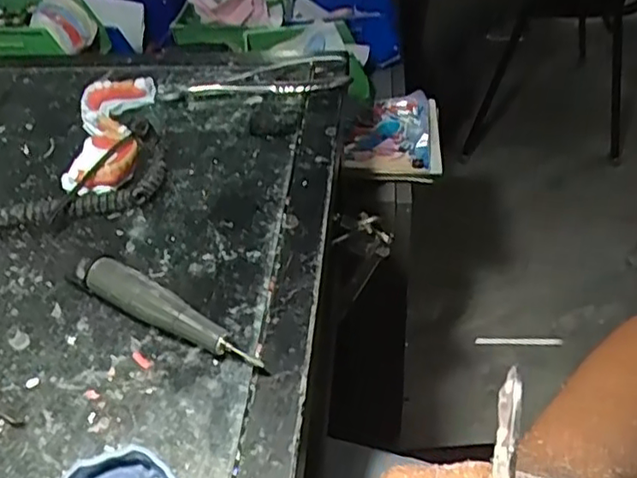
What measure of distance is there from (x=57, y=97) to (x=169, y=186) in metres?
0.203

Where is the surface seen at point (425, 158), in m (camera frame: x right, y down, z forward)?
(0.125, -0.093, 0.736)

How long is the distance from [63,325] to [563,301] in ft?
3.914

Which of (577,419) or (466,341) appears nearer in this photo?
(577,419)

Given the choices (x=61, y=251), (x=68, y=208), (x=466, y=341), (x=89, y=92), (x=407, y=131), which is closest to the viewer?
(x=61, y=251)

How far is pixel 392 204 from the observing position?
2.433 ft

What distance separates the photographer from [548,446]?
0.259m

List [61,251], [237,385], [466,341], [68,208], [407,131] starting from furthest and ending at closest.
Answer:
[466,341], [407,131], [68,208], [61,251], [237,385]

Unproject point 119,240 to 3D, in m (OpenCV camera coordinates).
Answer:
(-0.154, 0.001, 0.489)

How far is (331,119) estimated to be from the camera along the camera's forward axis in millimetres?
580

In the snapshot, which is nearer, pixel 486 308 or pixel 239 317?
pixel 239 317

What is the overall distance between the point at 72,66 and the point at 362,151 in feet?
1.107

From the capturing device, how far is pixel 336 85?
0.611 metres

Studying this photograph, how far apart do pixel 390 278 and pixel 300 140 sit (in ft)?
1.117

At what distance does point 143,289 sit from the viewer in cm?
41.9

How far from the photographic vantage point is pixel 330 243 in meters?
0.609

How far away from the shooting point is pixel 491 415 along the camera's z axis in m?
1.193

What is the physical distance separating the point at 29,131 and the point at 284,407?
0.390 m

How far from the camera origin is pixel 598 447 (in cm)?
25.7

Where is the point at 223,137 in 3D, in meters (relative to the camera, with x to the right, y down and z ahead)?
(-0.086, -0.092, 0.573)

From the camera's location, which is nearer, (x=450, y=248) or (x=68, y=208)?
(x=68, y=208)

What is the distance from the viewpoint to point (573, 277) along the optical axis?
1387 mm

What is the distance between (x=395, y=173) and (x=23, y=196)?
0.396m
